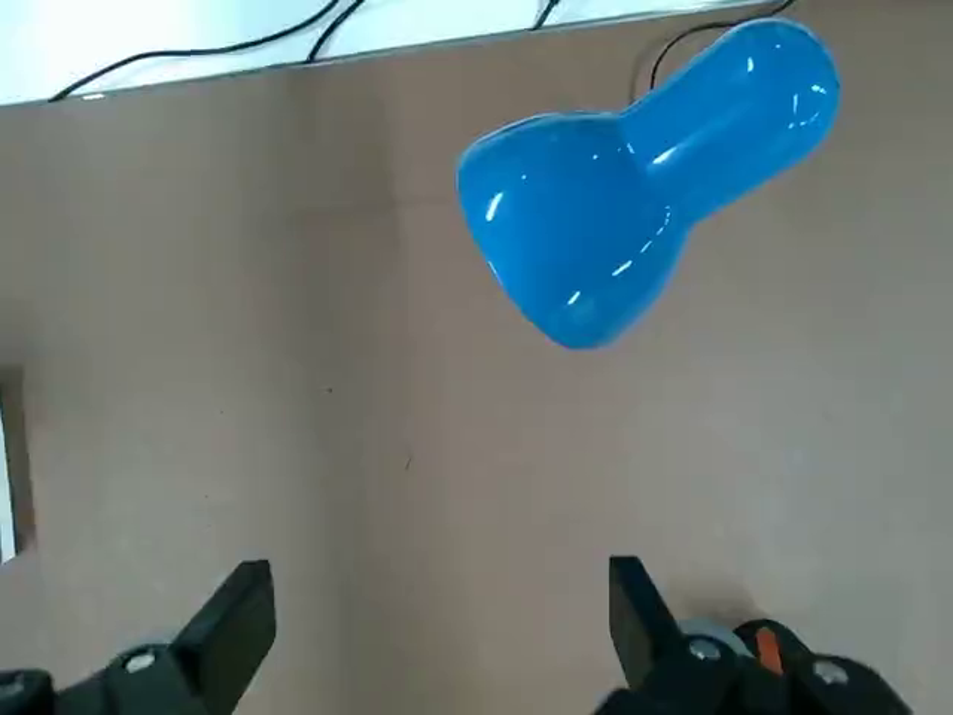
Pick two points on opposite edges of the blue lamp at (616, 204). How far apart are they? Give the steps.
Physical size ≈ 13.6 cm
Opposite edges: (490, 267), (839, 93)
Size in pixels = sqrt((839 - 490)^2 + (267 - 93)^2) = 390 px
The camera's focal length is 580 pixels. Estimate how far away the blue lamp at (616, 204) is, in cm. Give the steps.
Depth = focal length * physical size / size in pixels = 580 * 13.6 / 390 = 20.2 cm
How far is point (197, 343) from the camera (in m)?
0.540
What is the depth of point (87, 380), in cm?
54.2
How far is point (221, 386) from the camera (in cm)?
54.2
